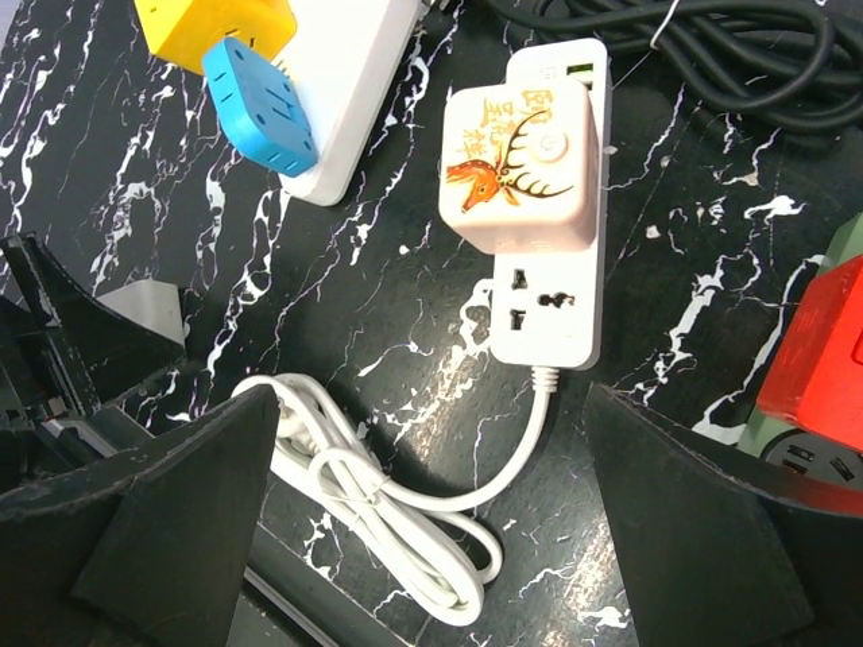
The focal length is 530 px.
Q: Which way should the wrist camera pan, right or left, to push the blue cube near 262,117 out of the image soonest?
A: Right.
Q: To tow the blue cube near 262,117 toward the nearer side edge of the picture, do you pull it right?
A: No.
